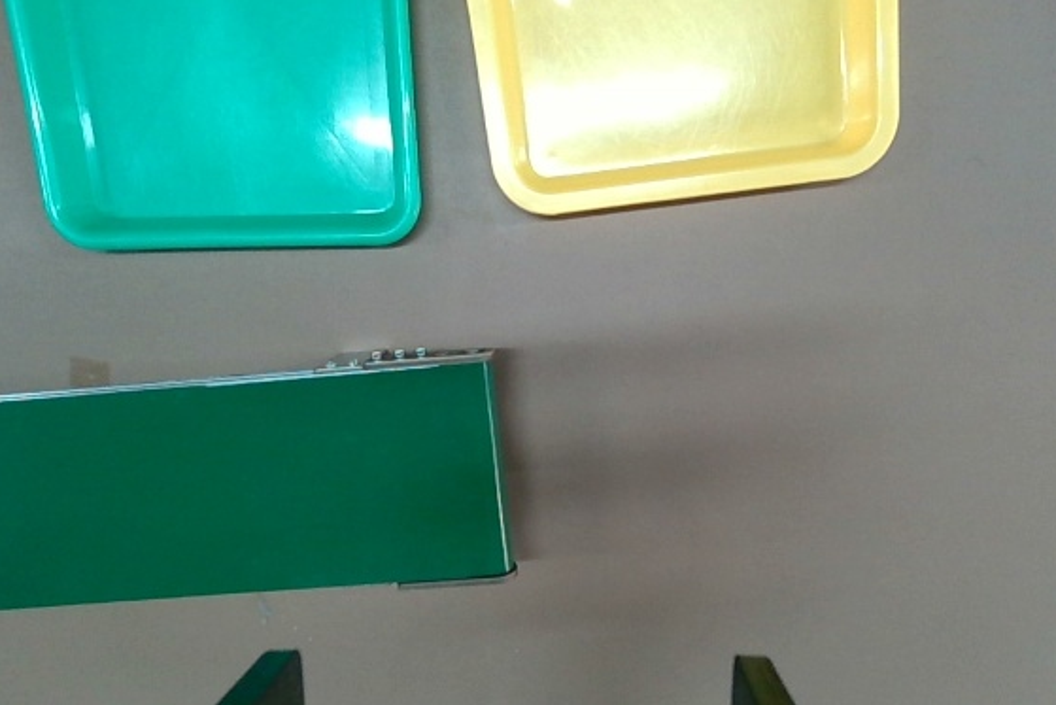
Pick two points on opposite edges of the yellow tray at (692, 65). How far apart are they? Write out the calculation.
Real size ~ 26.7 cm
Opposite edges: (480, 84), (898, 84)
Size in pixels = 898 - 480 = 418 px
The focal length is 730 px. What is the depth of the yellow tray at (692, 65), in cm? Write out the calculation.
Depth = focal length * real size / size in pixels = 730 * 26.7 / 418 = 46.6 cm
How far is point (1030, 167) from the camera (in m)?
0.499
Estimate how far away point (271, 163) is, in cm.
50.1
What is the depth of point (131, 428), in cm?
47.6
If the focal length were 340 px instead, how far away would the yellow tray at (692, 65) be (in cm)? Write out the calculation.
Depth = focal length * real size / size in pixels = 340 * 26.7 / 418 = 21.7 cm
